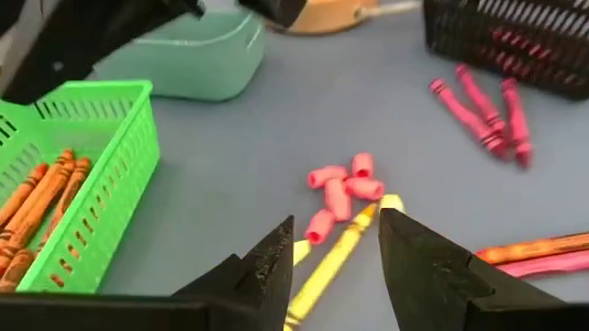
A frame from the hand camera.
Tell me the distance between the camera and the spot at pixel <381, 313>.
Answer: 17.2 cm
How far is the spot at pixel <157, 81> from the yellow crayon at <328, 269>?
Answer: 20.6 cm
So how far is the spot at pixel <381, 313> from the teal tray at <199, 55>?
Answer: 20.4 cm
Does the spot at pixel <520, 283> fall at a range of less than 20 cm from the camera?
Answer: Yes
